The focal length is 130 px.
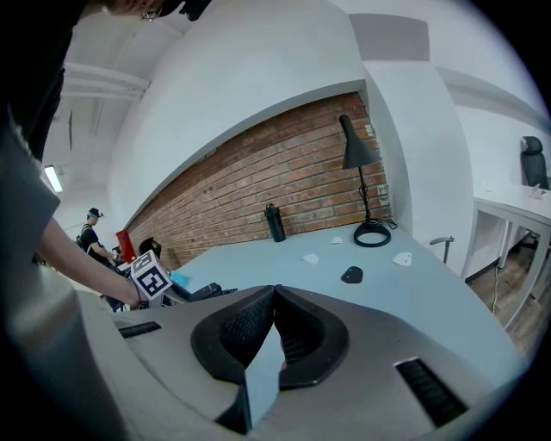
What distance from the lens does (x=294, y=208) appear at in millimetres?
720

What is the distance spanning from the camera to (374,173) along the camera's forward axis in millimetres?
536

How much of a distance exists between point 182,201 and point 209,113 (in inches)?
30.82

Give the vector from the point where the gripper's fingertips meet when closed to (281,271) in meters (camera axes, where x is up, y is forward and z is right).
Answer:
(-0.120, 0.322, 0.030)

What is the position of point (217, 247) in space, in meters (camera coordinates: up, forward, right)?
(-0.204, 0.949, -0.448)

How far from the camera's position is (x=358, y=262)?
342 mm

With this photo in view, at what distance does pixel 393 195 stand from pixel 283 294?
2.352 ft

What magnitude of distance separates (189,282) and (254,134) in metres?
0.849

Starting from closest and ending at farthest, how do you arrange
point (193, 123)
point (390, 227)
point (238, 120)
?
point (390, 227) → point (238, 120) → point (193, 123)

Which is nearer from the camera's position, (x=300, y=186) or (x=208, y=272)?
(x=208, y=272)

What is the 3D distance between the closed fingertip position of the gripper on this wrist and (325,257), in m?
0.375

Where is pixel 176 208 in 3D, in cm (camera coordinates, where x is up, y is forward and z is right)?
(12.0, 108.1, -95.0)

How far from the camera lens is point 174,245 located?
127.4cm

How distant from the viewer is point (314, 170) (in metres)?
0.633

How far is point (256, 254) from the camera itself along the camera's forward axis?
2.063 feet

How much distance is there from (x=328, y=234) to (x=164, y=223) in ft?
5.524

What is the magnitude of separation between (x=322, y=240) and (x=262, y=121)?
0.683m

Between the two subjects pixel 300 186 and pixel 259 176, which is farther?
pixel 259 176

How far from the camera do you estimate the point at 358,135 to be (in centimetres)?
51.2

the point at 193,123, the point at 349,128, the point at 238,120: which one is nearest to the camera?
the point at 349,128

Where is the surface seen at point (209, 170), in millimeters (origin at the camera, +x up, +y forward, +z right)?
(366, 839, -469)

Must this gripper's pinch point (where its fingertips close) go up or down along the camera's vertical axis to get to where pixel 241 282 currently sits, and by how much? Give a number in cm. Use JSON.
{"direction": "down", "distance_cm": 16.1}

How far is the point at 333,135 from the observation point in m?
0.552

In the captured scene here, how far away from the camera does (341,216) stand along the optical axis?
64.8 centimetres

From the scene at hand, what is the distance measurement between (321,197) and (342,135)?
33.8 cm

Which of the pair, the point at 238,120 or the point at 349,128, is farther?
the point at 238,120

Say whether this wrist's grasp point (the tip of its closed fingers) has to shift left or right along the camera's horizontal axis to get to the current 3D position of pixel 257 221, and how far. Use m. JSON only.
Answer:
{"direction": "left", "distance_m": 0.104}
